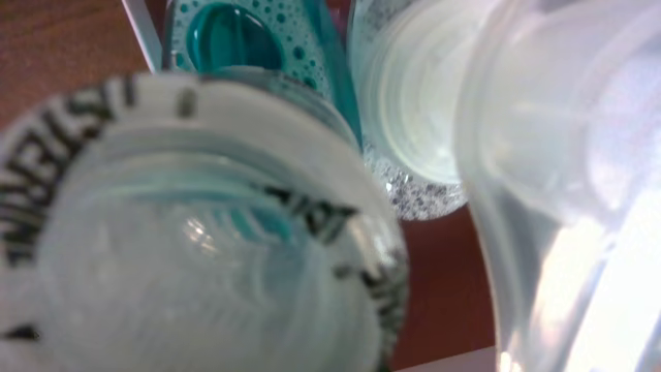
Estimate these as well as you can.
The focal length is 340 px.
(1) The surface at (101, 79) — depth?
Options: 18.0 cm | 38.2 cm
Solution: 18.0 cm
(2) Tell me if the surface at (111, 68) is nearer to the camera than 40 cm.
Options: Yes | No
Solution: Yes
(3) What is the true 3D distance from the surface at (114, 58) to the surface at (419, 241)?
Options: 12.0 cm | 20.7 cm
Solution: 20.7 cm
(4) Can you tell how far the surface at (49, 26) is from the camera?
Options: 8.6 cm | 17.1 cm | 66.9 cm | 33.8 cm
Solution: 17.1 cm
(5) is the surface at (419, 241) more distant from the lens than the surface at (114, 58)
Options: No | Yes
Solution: Yes
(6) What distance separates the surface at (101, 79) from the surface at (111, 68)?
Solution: 0.8 cm
